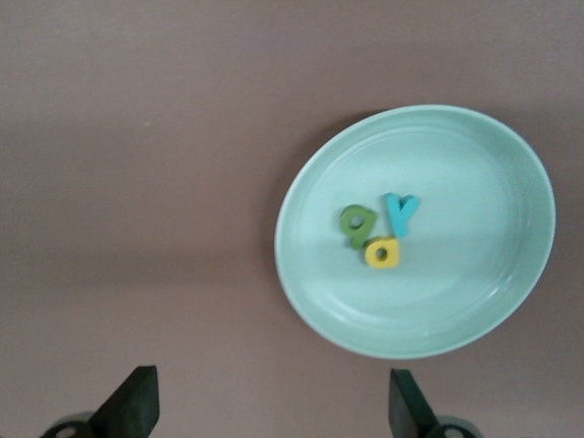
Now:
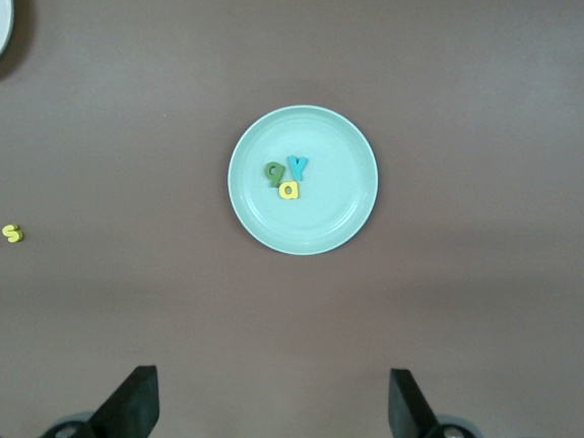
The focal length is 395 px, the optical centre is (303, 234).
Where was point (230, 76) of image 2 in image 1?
[271, 40]
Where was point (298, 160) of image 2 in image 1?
[402, 201]
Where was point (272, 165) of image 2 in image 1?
[353, 210]
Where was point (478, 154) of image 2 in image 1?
out of view
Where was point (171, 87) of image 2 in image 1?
[151, 67]
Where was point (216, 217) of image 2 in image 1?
[251, 297]
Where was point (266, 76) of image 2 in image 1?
[347, 38]
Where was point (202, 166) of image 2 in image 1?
[223, 214]
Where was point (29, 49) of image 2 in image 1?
out of view
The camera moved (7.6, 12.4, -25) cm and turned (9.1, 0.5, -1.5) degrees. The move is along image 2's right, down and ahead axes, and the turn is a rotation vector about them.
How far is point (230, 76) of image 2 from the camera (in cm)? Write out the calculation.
Match in image 1: (271, 40)
Lens distortion: small
Corrected for the turn = (271, 40) rotated by (-9.1, -0.5, 1.5) degrees = (274, 112)
Parallax in x = 274 - 230 = 44 px
Pixels from centre = 274 - 303 = -29 px
Depth = (focal length × move right - pixels from centre × move ahead) / parallax = (395 × 7.6 - (-29) × (-25)) / 44 = (3002 - 725) / 44 = 2277 / 44 = 51.8 cm
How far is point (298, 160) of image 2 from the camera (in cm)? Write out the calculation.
Match in image 1: (402, 201)
Lens distortion: small
Corrected for the turn = (402, 201) rotated by (-9.1, -0.5, 1.5) degrees = (398, 266)
Parallax in y = 266 - 160 = 106 px
Pixels from centre = 266 - 234 = 32 px
Depth = (focal length × move down - pixels from centre × move ahead) / parallax = (395 × 12.4 - 32 × (-25)) / 106 = (4898 - (-800)) / 106 = 5698 / 106 = 53.8 cm
